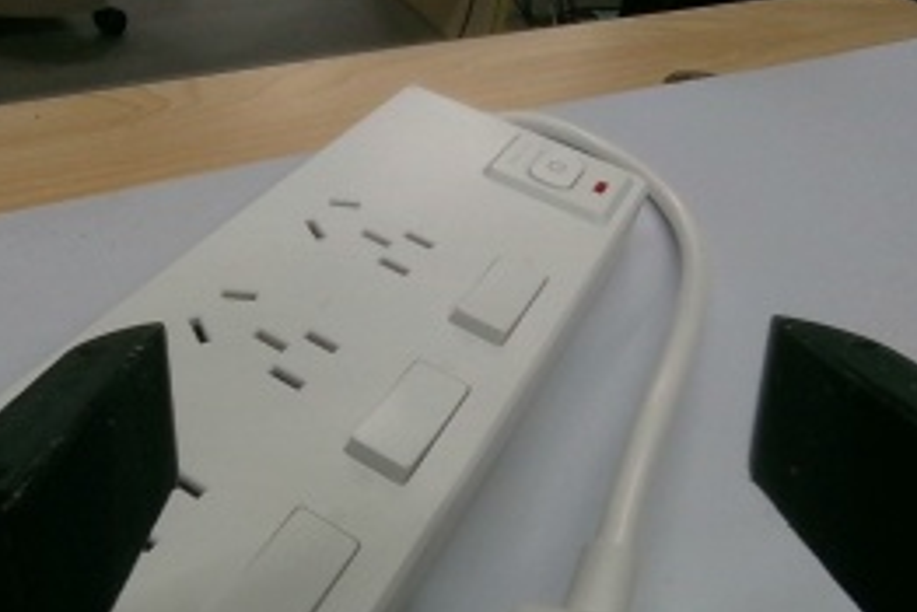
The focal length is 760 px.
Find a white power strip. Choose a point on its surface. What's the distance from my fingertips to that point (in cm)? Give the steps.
Where the fingertips would meet: pixel (450, 369), depth ≈ 11.4 cm
White power strip: pixel (365, 309), depth ≈ 17.6 cm
Forward = object depth - fingertip depth = 17.6 - 11.4 = 6.2 cm
Right of the fingertips ≈ -1.4 cm
Down from the fingertips ≈ -1.0 cm
Distance = √(forward² + right² + down²) = √(6.2² + (-1.4)² + (-1.0)²) = 6.4 cm
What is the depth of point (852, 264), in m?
0.251
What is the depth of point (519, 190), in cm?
21.5
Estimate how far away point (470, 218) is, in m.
0.204
